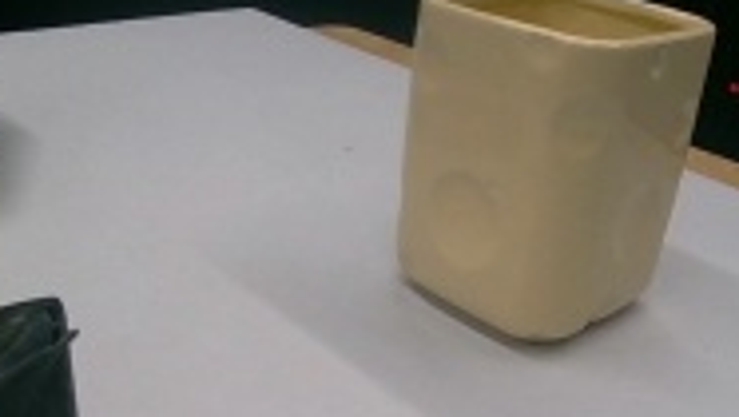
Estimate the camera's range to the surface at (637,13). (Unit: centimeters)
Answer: 31.6
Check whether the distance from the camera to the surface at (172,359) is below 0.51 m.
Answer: yes
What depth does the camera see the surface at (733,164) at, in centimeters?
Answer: 53.9
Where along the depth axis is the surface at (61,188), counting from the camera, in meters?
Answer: 0.400
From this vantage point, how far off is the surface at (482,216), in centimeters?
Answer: 29.0
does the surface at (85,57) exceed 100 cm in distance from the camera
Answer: no
